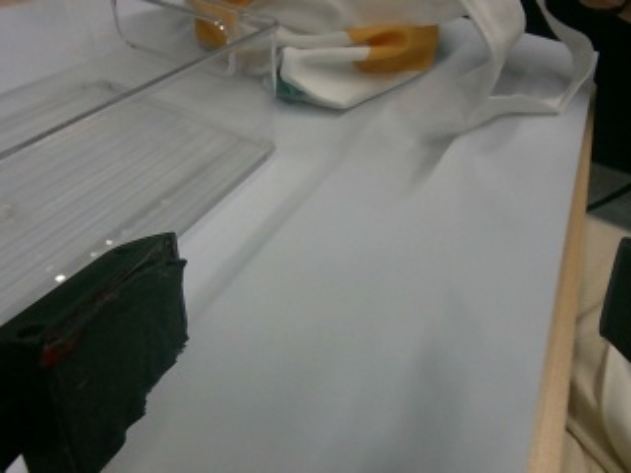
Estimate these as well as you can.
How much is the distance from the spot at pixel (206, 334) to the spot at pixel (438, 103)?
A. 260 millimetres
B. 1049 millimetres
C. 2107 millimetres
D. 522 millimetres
A. 260 millimetres
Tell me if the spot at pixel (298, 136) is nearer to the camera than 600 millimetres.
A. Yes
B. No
A. Yes
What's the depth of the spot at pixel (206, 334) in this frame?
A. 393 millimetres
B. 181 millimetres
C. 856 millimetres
B. 181 millimetres
